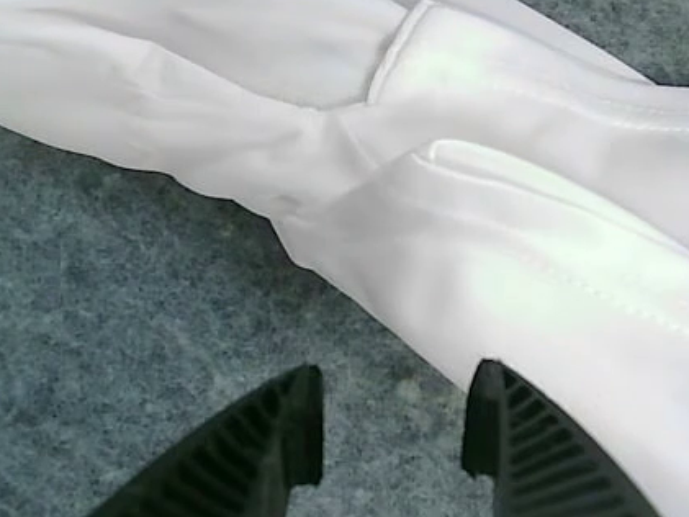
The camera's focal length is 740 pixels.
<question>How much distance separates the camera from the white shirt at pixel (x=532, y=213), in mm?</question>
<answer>157 mm</answer>
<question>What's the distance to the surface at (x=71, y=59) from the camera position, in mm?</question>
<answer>171 mm</answer>
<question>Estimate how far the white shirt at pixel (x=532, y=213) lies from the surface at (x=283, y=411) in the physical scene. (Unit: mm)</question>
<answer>73 mm</answer>
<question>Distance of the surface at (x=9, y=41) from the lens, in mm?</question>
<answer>173 mm</answer>
